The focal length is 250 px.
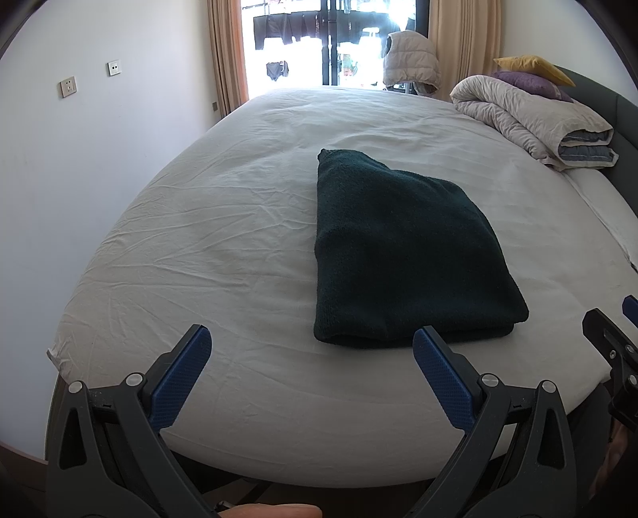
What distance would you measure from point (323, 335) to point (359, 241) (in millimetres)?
101

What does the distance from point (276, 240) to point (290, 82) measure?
379.5cm

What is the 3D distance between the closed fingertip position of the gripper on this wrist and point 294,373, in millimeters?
107

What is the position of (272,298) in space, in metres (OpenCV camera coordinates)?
(-0.042, 0.046, 0.264)

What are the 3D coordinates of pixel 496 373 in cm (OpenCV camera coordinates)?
(19.8, 12.5, 18.5)

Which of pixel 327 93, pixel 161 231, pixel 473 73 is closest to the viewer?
pixel 161 231

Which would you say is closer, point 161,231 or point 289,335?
point 289,335

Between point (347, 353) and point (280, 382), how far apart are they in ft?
0.224

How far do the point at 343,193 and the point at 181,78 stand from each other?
195.3 cm

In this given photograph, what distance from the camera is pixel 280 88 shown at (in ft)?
3.732

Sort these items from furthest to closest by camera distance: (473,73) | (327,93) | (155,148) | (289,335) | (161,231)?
1. (473,73)
2. (155,148)
3. (327,93)
4. (161,231)
5. (289,335)

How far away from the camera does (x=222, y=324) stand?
0.241 meters

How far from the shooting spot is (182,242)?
322 mm

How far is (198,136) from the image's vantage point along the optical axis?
1795 mm

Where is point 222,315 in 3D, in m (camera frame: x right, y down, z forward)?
(-0.096, 0.064, 0.248)

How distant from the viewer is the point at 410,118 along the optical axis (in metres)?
0.762

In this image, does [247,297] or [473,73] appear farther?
[473,73]

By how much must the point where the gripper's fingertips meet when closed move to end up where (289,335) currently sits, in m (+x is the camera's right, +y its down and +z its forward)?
(-0.021, 0.043, 0.104)

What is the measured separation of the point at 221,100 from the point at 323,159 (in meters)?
2.311

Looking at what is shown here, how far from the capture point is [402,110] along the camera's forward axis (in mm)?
855

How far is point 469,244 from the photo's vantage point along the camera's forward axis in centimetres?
25.1

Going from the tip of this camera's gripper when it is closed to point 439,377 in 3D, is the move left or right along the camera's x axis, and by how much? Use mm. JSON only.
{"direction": "right", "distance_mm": 51}

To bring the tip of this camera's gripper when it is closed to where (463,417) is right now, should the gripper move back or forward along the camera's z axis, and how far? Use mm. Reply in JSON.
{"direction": "back", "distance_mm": 73}

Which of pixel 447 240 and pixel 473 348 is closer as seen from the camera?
pixel 473 348

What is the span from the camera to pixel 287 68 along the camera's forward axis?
9.771ft

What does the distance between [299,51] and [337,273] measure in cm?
398.2

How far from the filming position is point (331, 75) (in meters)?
2.062
